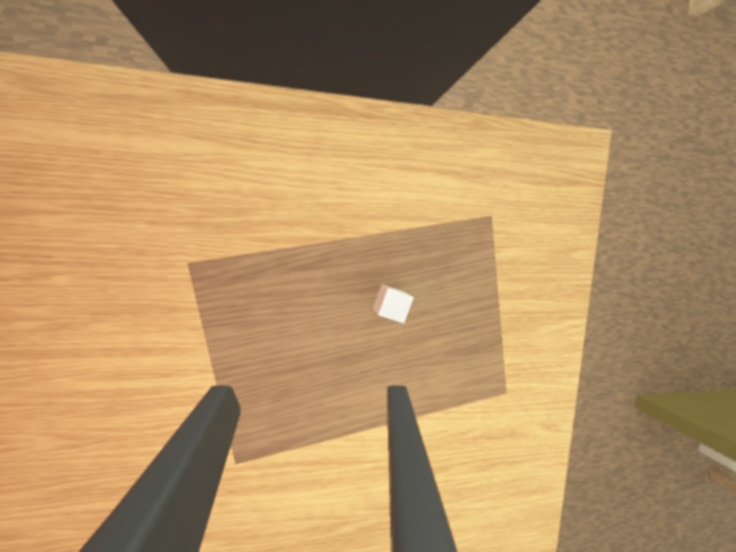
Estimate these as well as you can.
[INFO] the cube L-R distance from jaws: right: 4.3 centimeters
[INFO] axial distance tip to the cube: 22.1 centimeters
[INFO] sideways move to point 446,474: right: 12.6 centimeters
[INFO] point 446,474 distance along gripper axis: 14.7 centimeters
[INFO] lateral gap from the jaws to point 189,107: left: 17.1 centimeters
